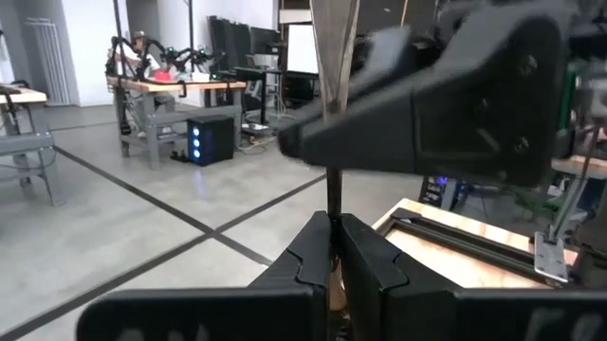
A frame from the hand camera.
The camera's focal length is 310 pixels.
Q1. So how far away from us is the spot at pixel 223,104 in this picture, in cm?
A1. 368.9 cm

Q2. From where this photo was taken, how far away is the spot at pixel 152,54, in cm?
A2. 315.0 cm

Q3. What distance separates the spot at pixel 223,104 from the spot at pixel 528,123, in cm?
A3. 383.5 cm

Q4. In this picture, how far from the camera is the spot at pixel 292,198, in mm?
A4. 2758 mm

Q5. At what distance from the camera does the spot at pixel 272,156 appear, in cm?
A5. 379.0 cm

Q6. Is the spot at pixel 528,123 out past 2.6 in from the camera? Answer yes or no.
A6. Yes

